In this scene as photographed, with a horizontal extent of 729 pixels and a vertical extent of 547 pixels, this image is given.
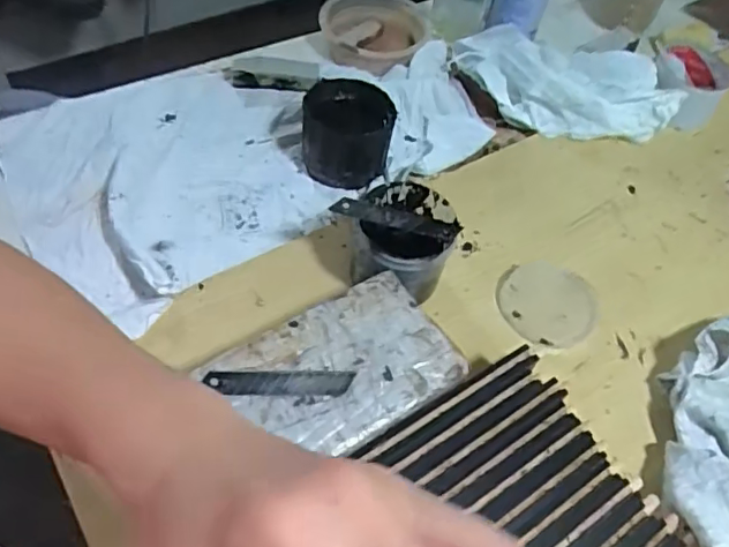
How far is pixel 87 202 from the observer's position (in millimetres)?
578

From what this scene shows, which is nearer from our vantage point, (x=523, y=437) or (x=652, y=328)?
(x=523, y=437)

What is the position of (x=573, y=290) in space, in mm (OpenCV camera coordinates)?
(184, 15, 568)

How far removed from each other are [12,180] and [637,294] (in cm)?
58.2

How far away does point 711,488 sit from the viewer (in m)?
0.435

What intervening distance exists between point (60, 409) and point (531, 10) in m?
0.685

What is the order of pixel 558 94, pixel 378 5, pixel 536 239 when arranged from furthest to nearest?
pixel 378 5
pixel 558 94
pixel 536 239

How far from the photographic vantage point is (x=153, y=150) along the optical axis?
623 millimetres

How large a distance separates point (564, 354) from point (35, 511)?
2.975 feet

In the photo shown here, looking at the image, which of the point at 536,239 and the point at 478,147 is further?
the point at 478,147

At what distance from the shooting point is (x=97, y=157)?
2.003 feet

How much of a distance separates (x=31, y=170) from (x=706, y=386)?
617 mm

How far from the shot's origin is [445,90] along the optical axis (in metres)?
0.758

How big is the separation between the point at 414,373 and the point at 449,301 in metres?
0.128

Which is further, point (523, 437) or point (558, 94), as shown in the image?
point (558, 94)

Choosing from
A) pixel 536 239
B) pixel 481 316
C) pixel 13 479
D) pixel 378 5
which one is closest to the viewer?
pixel 481 316

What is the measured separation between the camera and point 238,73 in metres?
0.697

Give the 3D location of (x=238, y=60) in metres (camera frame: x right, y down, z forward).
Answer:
(-0.138, -0.233, 0.702)

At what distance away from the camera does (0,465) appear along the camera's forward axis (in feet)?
3.378

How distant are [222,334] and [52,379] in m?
0.269

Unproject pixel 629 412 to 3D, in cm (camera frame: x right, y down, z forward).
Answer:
(21.0, 11.0, 51.5)

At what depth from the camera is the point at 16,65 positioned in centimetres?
133.2

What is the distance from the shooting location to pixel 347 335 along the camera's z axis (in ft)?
1.476
